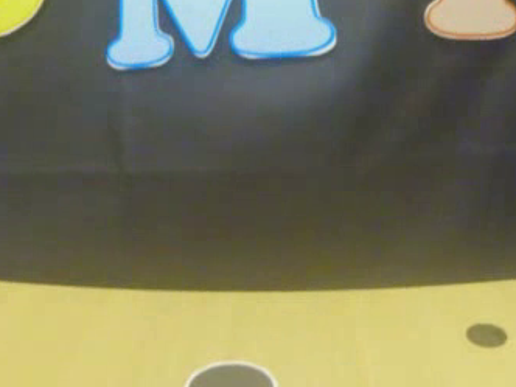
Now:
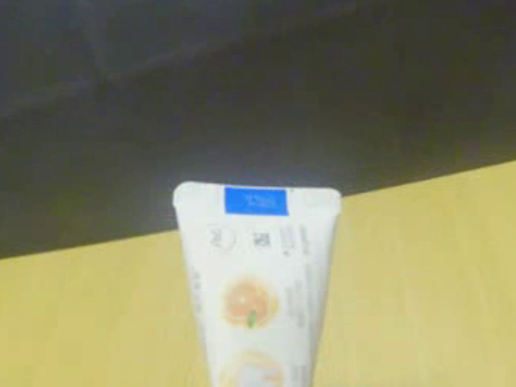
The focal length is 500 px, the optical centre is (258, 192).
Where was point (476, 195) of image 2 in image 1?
[352, 304]
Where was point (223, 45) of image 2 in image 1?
[211, 170]
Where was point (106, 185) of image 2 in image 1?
[88, 247]
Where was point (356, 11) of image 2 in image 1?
[303, 168]
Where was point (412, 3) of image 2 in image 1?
[340, 170]
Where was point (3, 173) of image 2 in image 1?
[9, 216]
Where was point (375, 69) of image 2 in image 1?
[304, 208]
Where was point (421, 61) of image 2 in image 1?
[336, 209]
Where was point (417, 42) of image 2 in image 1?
[336, 196]
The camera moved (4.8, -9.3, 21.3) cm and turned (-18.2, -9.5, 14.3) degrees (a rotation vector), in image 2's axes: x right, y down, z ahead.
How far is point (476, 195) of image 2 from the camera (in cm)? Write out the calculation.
Same point in image 1: (352, 304)
Lens distortion: too large to triangulate
Depth ≈ 46.6 cm
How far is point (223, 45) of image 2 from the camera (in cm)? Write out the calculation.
Same point in image 1: (211, 170)
Lens distortion: too large to triangulate
Depth ≈ 47.2 cm
